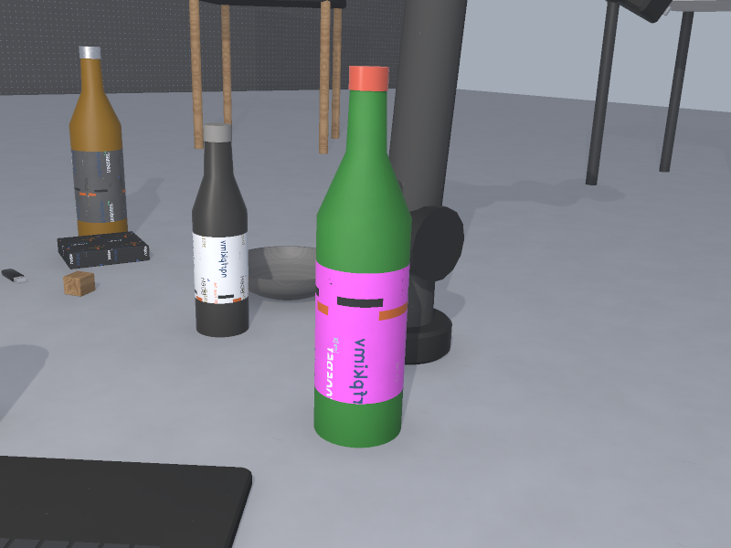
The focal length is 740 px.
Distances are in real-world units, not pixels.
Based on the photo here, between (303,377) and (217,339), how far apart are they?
0.138 meters

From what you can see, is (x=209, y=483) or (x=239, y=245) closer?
(x=209, y=483)

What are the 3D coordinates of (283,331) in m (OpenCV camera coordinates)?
(-0.094, 0.066, 0.844)

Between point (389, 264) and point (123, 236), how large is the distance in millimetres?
695

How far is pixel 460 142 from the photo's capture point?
258.4cm

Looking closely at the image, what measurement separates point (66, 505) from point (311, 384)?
0.882 feet

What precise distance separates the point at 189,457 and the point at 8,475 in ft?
0.424

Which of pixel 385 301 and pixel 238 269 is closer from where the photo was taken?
pixel 385 301

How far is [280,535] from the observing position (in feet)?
1.625

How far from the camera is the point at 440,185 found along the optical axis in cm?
74.6

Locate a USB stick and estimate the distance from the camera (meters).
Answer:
(13, 275), 0.984 meters

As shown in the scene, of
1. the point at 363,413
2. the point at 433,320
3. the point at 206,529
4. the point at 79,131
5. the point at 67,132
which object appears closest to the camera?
the point at 206,529

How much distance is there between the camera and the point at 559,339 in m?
0.850

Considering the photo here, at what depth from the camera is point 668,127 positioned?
2.056 meters

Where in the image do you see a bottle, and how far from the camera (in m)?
(362,279), 0.563 m

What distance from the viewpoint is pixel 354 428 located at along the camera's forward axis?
1.972 ft

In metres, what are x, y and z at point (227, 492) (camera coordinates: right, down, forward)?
(-0.097, 0.154, 0.520)

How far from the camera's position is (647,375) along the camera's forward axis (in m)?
0.761

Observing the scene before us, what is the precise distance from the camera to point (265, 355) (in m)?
0.778
